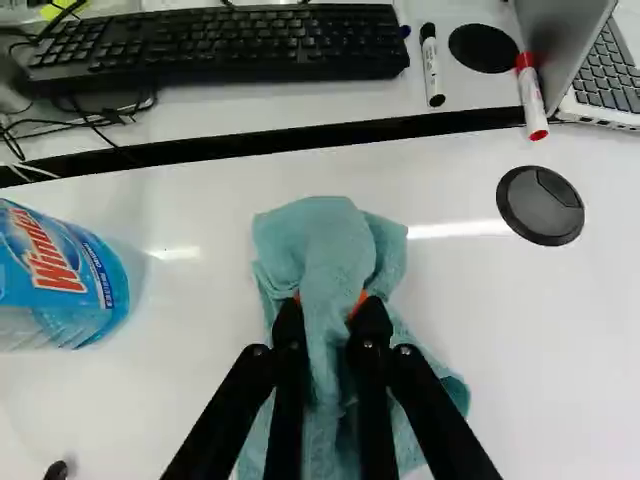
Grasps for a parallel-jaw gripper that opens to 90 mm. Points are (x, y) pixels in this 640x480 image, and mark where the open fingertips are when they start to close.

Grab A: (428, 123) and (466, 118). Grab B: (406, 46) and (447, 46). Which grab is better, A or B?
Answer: B

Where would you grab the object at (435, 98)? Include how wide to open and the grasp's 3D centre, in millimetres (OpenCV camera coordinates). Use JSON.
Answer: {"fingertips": [[414, 66], [443, 67]], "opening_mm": 36, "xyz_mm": [120, -218, 282]}

